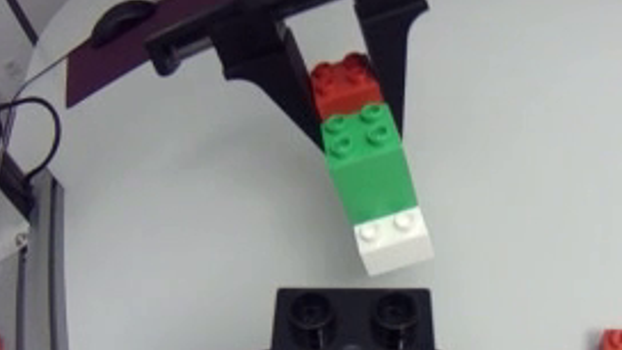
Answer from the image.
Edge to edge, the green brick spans 29 millimetres.
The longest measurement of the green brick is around 46 millimetres.
